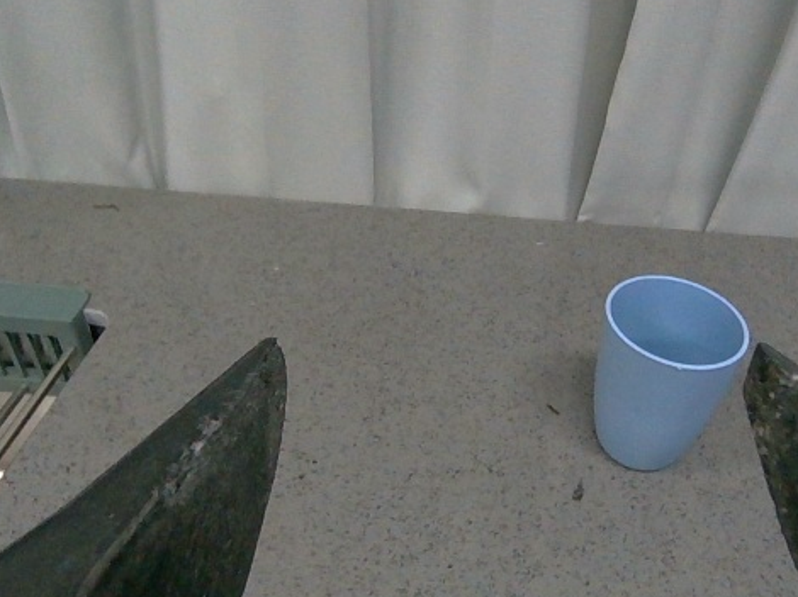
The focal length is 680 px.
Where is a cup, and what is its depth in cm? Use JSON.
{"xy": [676, 340], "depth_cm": 42.5}
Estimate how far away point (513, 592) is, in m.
0.349
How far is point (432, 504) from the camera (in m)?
0.390
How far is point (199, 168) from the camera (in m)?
0.660
